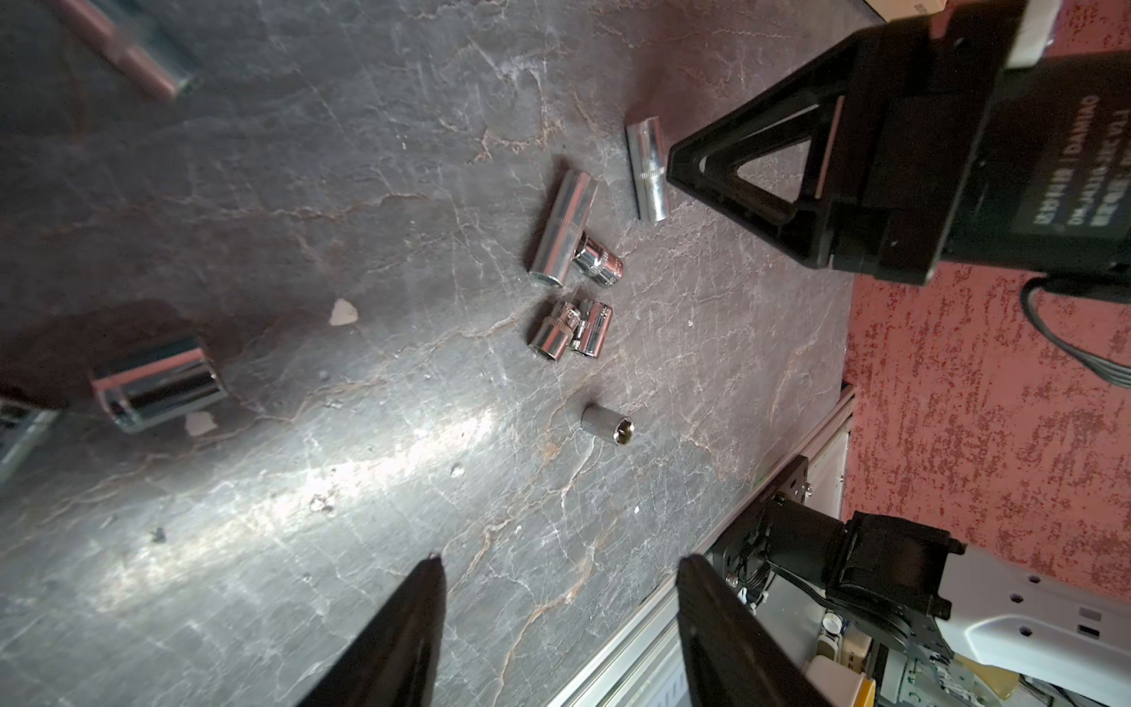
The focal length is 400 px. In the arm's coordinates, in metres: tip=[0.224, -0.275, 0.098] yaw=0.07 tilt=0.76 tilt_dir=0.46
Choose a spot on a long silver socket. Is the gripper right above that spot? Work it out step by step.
Long silver socket: at (567, 219)
Spot straight below the gripper: (415, 450)
Gap right in the picture ≈ 0.070 m
Gap up in the picture ≈ 0.086 m
Picture right, in the arm's axes = (cos(yaw), sin(yaw)) = (cos(0.07), sin(0.07)) = (0.998, 0.070)
Picture up, in the arm's axes = (-sin(yaw), cos(yaw)) = (-0.070, 0.998)
Move = gap right × picture right + gap up × picture up = 0.070 × (0.998, 0.070) + 0.086 × (-0.070, 0.998) = (0.064, 0.091) m
Target = tip + move = (0.224, -0.275) + (0.064, 0.091) = (0.288, -0.184) m
Distance to move = √(0.064² + 0.091²) = 0.111 m
Lined up (within 0.02 m)? 0.111 ≥ 0.02, so no
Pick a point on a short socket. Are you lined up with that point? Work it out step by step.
Short socket: at (555, 334)
Spot straight below the gripper: (415, 450)
Gap right in the picture ≈ 0.063 m
Gap up in the picture ≈ 0.039 m
Picture right, in the arm's axes = (cos(yaw), sin(yaw)) = (cos(0.07), sin(0.07)) = (0.998, 0.070)
Picture up, in the arm's axes = (-sin(yaw), cos(yaw)) = (-0.070, 0.998)
Move = gap right × picture right + gap up × picture up = 0.063 × (0.998, 0.070) + 0.039 × (-0.070, 0.998) = (0.060, 0.043) m
Target = tip + move = (0.224, -0.275) + (0.060, 0.043) = (0.284, -0.232) m
Distance to move = √(0.060² + 0.043²) = 0.074 m
Lined up (within 0.02 m)? 0.074 ≥ 0.02, so no
